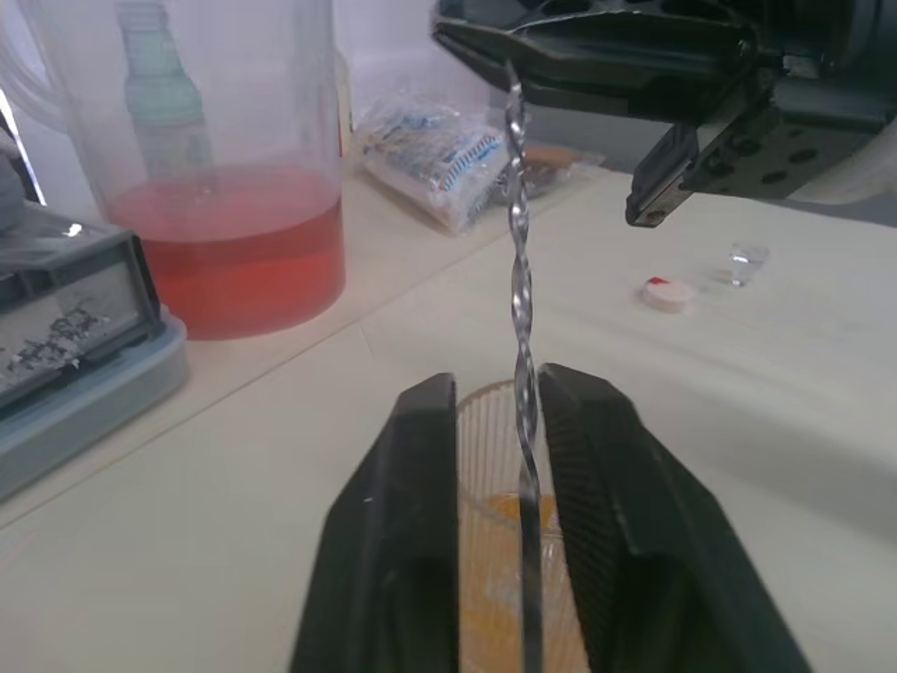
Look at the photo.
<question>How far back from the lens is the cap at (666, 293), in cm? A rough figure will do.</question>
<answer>42cm</answer>
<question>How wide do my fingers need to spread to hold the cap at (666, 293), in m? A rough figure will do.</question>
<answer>0.04m</answer>
